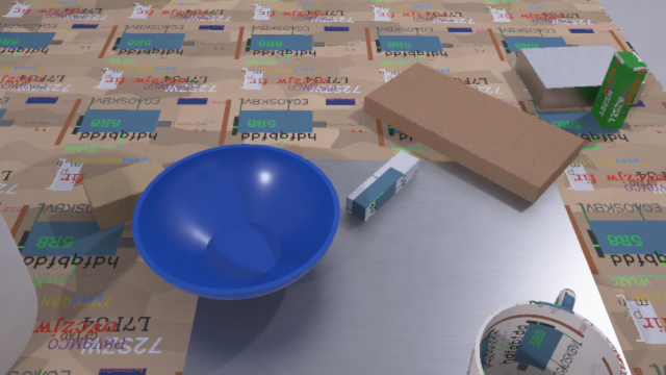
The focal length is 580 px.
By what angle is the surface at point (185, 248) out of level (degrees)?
about 38°

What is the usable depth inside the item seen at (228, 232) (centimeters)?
about 4.8 cm

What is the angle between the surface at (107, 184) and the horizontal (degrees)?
about 0°

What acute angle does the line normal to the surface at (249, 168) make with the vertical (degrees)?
about 53°

